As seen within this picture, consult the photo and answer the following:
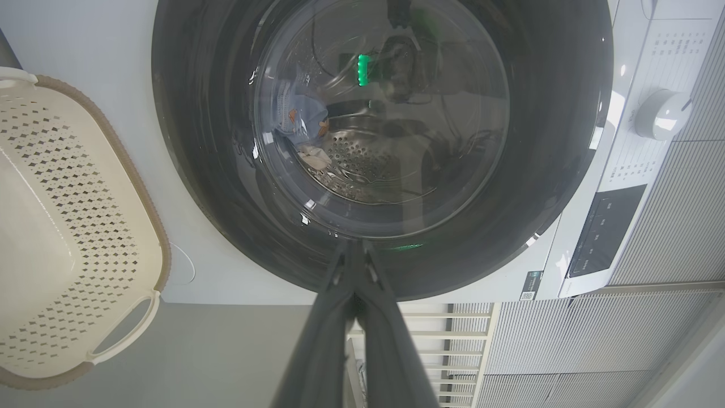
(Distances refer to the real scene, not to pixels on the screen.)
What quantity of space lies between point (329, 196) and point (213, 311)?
1.621 feet

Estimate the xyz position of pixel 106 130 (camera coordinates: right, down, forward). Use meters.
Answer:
(-0.298, -0.076, 0.318)

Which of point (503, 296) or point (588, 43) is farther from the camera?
point (503, 296)

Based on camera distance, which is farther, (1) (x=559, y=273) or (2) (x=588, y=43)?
(1) (x=559, y=273)

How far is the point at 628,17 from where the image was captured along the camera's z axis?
0.234 metres

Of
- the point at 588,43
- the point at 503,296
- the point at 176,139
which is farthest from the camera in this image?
the point at 503,296

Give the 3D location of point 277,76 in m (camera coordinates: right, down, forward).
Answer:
(-0.093, -0.137, 0.317)

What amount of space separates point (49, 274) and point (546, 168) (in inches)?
24.66

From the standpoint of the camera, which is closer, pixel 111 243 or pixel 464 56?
pixel 464 56

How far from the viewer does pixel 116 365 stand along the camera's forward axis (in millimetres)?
423

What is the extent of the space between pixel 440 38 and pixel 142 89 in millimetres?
339

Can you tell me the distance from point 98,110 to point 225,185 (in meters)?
0.166

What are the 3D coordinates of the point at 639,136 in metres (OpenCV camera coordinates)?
(0.313, -0.065, 0.293)

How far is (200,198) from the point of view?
0.333 m

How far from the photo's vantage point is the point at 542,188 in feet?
0.981

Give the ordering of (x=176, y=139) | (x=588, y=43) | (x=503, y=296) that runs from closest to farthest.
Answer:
(x=588, y=43) → (x=176, y=139) → (x=503, y=296)

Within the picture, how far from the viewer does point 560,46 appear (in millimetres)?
240

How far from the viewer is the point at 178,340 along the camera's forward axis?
0.555 m

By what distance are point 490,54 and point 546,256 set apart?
0.279 metres

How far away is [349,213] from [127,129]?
30.1 cm

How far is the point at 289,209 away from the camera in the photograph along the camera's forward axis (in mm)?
367

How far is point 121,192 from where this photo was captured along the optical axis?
1.170ft

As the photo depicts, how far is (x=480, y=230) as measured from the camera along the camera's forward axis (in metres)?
0.342
